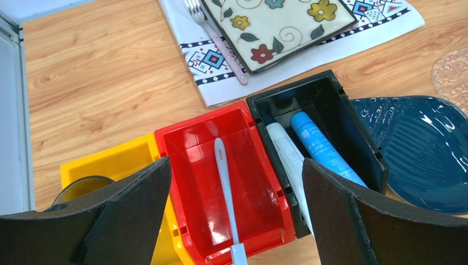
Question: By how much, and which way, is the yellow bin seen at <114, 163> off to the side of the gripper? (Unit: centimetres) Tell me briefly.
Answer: Around 16.0 cm left.

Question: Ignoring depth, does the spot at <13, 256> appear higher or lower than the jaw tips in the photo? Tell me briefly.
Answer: The spot at <13, 256> is lower in the photo.

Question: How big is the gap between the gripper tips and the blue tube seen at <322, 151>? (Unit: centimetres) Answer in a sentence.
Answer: I estimate 19.5 cm.

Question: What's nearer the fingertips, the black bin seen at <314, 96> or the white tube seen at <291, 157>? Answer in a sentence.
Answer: The white tube, it's closer.

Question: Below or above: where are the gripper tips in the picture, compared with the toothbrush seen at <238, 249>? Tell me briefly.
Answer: The gripper tips appear above the toothbrush seen at <238, 249> in the picture.

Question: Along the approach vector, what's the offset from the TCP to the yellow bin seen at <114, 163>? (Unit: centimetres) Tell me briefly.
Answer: 8.5 cm from the fingertips.

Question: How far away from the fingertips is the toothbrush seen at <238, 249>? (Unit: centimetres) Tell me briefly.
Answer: roughly 15.4 cm

